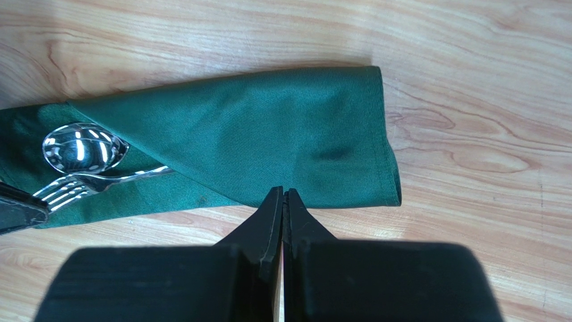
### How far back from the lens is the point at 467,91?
15.6 cm

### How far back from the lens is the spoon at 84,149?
18.8 cm

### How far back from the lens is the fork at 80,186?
19.7 cm

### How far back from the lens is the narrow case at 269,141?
17.2 cm

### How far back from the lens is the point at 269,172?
18.1 cm

